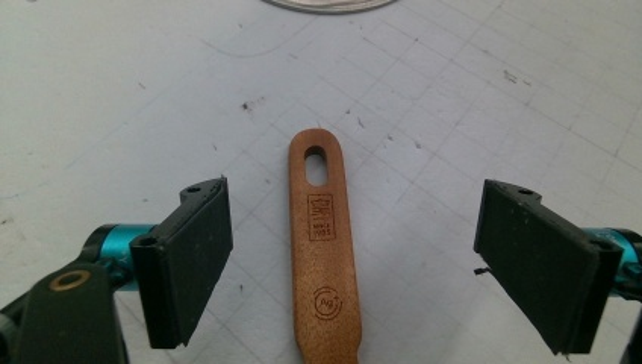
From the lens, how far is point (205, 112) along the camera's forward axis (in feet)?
0.547

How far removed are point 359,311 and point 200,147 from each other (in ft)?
0.340

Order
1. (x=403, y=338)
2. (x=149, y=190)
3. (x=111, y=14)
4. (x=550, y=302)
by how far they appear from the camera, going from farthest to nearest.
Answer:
1. (x=111, y=14)
2. (x=149, y=190)
3. (x=403, y=338)
4. (x=550, y=302)

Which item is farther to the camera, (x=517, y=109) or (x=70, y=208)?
(x=517, y=109)

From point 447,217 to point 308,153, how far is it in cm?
7.0

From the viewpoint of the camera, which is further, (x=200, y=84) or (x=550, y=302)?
(x=200, y=84)

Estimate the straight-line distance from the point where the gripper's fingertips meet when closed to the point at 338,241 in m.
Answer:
0.025

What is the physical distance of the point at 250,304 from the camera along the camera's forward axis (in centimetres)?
13.0

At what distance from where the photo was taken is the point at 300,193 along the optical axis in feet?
0.464

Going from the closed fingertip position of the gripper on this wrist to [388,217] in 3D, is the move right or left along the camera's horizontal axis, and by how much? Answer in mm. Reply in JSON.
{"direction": "right", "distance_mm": 20}

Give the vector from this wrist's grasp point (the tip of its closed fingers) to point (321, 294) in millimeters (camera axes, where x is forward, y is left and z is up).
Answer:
(10, 9, -35)

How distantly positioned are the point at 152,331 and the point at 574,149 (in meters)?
0.195

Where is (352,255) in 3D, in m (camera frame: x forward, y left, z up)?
(0.131, -0.012, -0.029)

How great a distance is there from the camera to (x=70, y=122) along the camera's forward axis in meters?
0.162

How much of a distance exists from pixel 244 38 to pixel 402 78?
9.3cm

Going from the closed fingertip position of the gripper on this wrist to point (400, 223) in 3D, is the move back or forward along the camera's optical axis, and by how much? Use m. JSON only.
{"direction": "forward", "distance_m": 0.032}

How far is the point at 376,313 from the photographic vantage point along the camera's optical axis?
5.10 inches

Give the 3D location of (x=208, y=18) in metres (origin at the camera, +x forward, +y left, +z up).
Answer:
(0.195, 0.068, 0.097)

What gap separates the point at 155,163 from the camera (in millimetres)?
154

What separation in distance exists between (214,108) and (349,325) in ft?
0.397

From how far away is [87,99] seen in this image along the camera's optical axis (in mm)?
168

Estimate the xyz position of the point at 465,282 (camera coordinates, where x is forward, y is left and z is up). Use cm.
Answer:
(13.6, -6.0, -4.2)

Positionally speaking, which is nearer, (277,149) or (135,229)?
(135,229)

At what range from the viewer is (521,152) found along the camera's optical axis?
6.40 inches

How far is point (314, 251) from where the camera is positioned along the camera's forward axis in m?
0.130

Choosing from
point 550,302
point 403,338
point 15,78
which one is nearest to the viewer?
point 550,302

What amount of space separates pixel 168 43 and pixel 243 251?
0.130m
